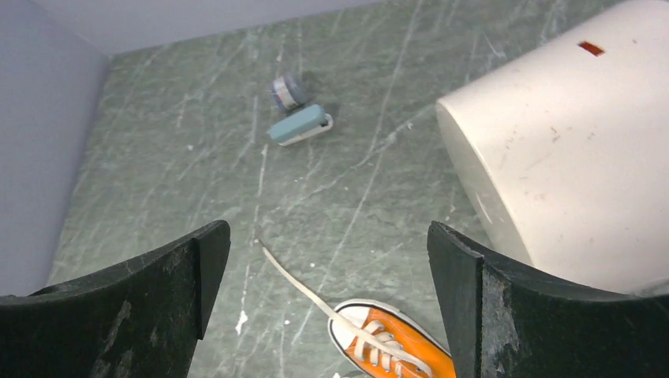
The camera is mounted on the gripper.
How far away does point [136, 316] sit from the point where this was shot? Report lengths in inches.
3.4 inches.
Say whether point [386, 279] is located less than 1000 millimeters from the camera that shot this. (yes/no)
Yes.
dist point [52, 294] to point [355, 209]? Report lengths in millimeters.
468 millimeters.
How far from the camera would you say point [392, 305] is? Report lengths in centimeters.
48.0 centimeters.
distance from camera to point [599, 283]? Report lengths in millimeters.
239 millimeters.
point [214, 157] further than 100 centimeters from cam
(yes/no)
No.
